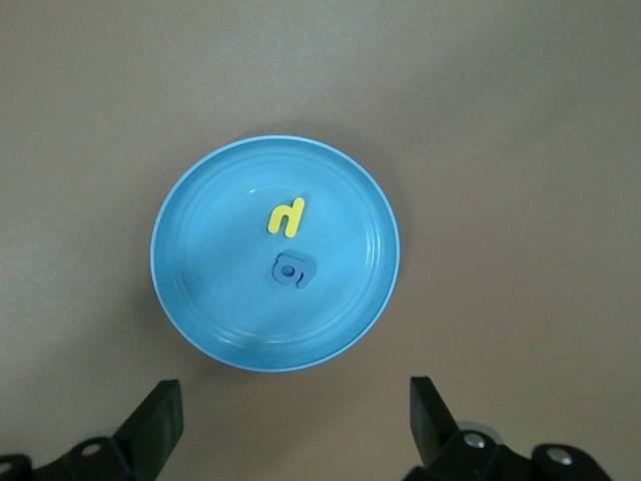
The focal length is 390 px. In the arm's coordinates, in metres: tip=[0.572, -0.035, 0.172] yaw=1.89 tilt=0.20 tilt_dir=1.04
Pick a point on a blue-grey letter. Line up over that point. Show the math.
Blue-grey letter: at (291, 269)
Where the gripper would land: (280, 261)
Gap right in the picture ≈ 0.010 m
Gap up in the picture ≈ -0.009 m
Picture right, in the arm's axes = (cos(yaw), sin(yaw)) = (cos(1.89), sin(1.89)) = (-0.314, 0.949)
Picture up, in the arm's axes = (-sin(yaw), cos(yaw)) = (-0.949, -0.314)
Move = gap right × picture right + gap up × picture up = 0.010 × (-0.314, 0.949) + (-0.009) × (-0.949, -0.314) = (0.005, 0.012) m
Goal = tip + move = (0.572, -0.035) + (0.005, 0.012) = (0.577, -0.023) m
Length of the move = √(0.005² + 0.012²) = 0.013 m
Lined up already (within 0.02 m)? 0.013 < 0.02, so yes
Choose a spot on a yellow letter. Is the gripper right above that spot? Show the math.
Yellow letter: at (291, 215)
Where the gripper would land: (280, 261)
Gap right in the picture ≈ 0.011 m
Gap up in the picture ≈ 0.039 m
Picture right, in the arm's axes = (cos(yaw), sin(yaw)) = (cos(1.89), sin(1.89)) = (-0.314, 0.949)
Picture up, in the arm's axes = (-sin(yaw), cos(yaw)) = (-0.949, -0.314)
Move = gap right × picture right + gap up × picture up = 0.011 × (-0.314, 0.949) + 0.039 × (-0.949, -0.314) = (-0.040, -0.002) m
Goal = tip + move = (0.572, -0.035) + (-0.040, -0.002) = (0.532, -0.037) m
Length of the move = √((-0.040)² + (-0.002)²) = 0.040 m
Lined up (within 0.02 m)? 0.040 ≥ 0.02, so no
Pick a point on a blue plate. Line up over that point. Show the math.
Blue plate: at (215, 312)
Where the gripper would land: (280, 261)
Gap right in the picture ≈ -0.056 m
Gap up in the picture ≈ -0.043 m
Picture right, in the arm's axes = (cos(yaw), sin(yaw)) = (cos(1.89), sin(1.89)) = (-0.314, 0.949)
Picture up, in the arm's axes = (-sin(yaw), cos(yaw)) = (-0.949, -0.314)
Move = gap right × picture right + gap up × picture up = -0.056 × (-0.314, 0.949) + (-0.043) × (-0.949, -0.314) = (0.058, -0.040) m
Goal = tip + move = (0.572, -0.035) + (0.058, -0.040) = (0.630, -0.075) m
Length of the move = √(0.058² + (-0.040)²) = 0.070 m
Lined up already (within 0.02 m)? 0.070 ≥ 0.02, so no
